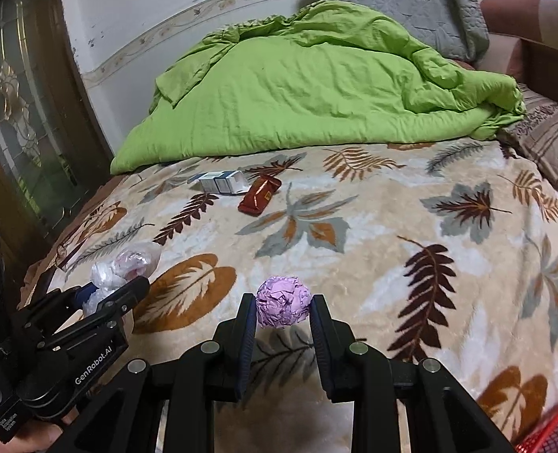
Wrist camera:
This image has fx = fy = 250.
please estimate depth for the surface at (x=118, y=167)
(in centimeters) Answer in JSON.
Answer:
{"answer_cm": 69.8}
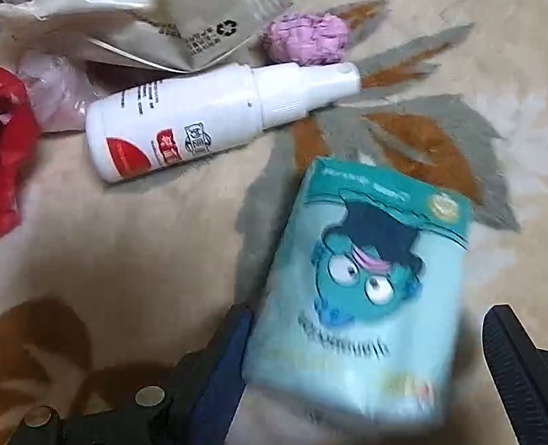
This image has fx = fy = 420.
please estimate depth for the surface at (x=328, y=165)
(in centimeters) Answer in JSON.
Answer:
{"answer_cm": 12.5}
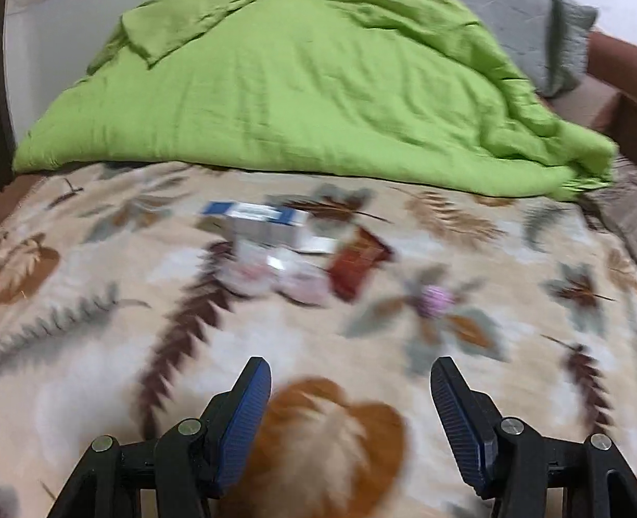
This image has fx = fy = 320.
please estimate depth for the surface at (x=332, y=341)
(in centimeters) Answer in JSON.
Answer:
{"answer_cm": 25.6}
